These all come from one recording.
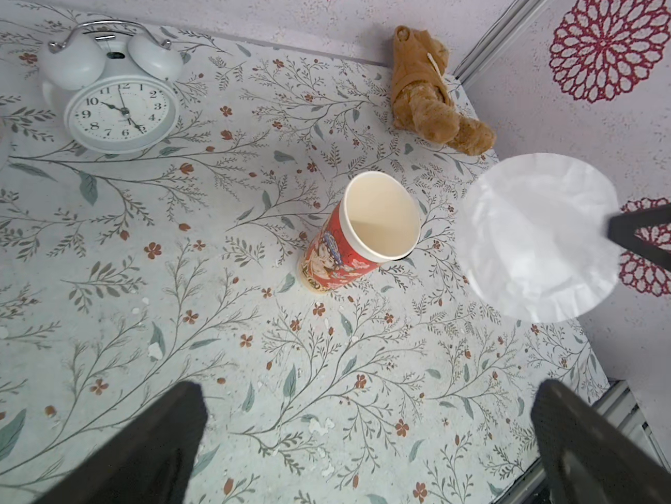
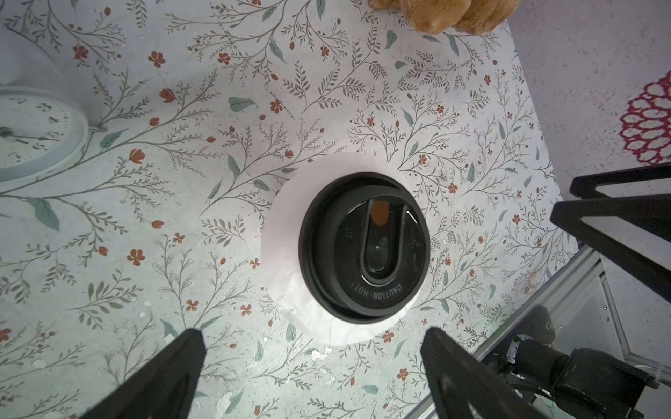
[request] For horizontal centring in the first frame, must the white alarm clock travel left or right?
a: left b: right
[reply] b
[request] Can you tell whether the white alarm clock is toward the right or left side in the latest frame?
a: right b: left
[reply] b
